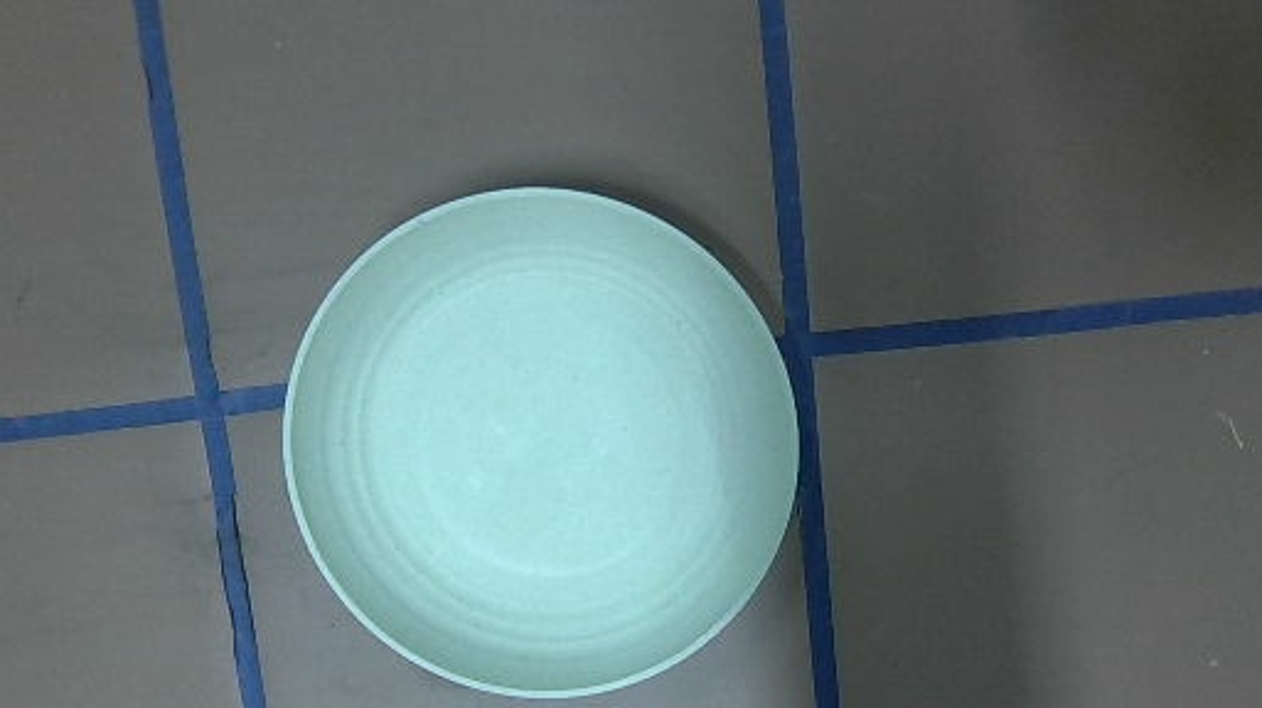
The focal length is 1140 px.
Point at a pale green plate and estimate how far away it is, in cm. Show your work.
Position in the image: (537, 438)
Edges: (284, 442), (798, 442)
Apparent size = 798 − 284 = 514 px
Actual size ≈ 20.2 cm
Depth = focal length × actual size ÷ apparent size = 1140 × 20.2 ÷ 514 = 44.8 cm
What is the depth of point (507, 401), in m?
0.465
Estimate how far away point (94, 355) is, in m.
0.470
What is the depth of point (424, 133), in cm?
45.3
